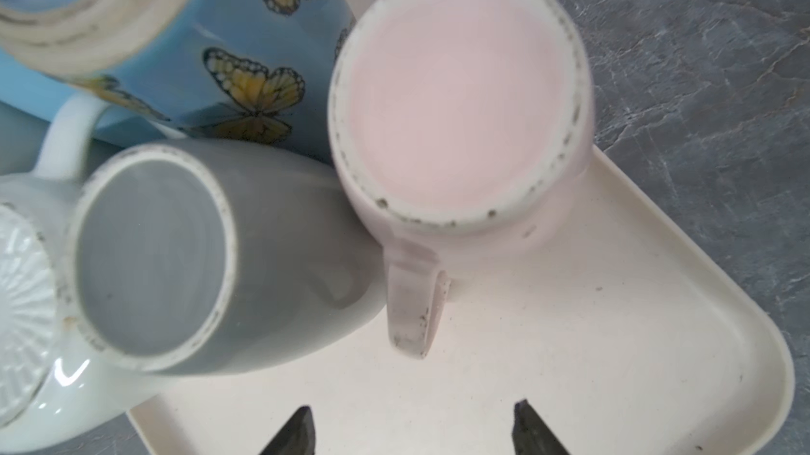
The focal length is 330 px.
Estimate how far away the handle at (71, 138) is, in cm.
11.5
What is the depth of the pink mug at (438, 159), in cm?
6.4
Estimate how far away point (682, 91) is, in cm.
15.1
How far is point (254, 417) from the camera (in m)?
0.185
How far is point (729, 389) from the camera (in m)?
0.140
